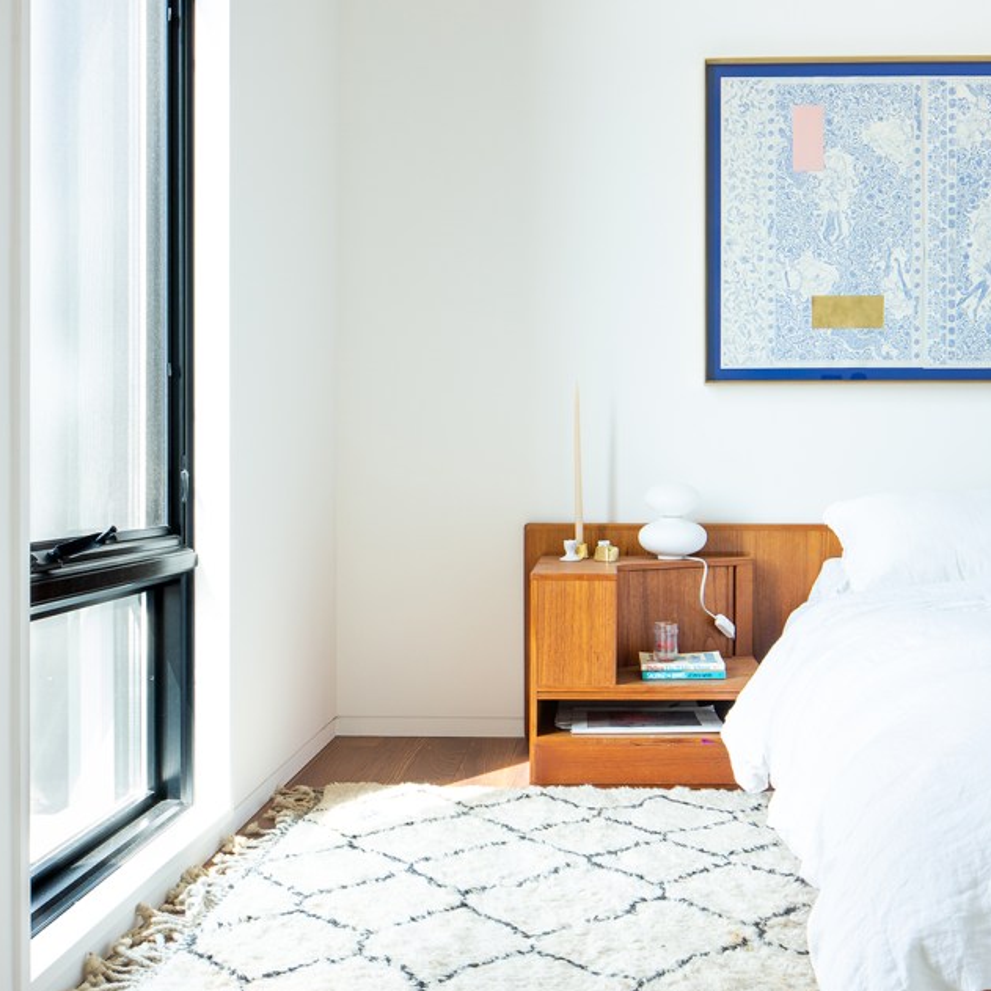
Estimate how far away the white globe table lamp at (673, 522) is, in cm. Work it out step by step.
Edge pixels: (673, 485), (673, 559)
Real size ≈ 21.1 cm
Apparent size = 559 − 485 = 74 px
Focal length ≈ 1170 px
Depth = focal length × real size / apparent size = 1170 × 21.1 / 74 = 333.6 cm
